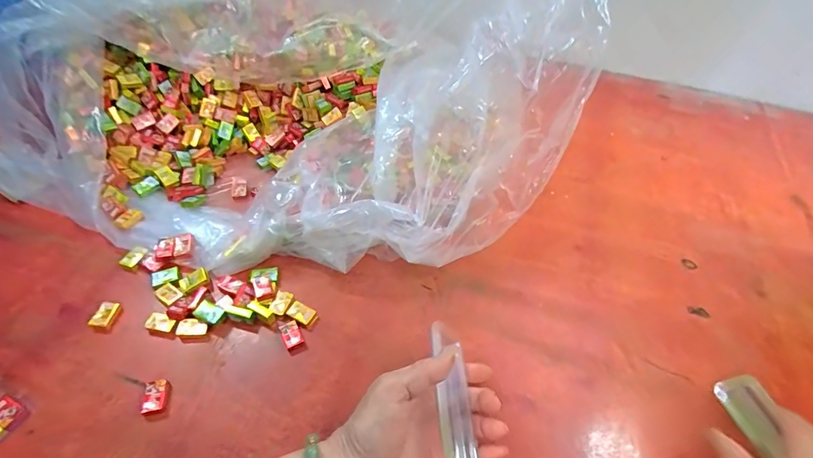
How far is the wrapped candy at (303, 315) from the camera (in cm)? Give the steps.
Endpoints: (289, 306), (315, 320)
True span ≈ 2.8 cm
Span in the image = sqrt((315 - 289)^2 + (320 - 306)^2) = 30 px
Focal length ≈ 400 px
Depth = focal length * true span / span in the image = 400 * 2.8 / 30 = 37.3 cm
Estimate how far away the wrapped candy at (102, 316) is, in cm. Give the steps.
Endpoints: (114, 302), (96, 327)
True span ≈ 2.9 cm
Span in the image = sqrt((114 - 96)^2 + (327 - 302)^2) = 31 px
Depth = focal length * true span / span in the image = 400 * 2.9 / 31 = 37.4 cm
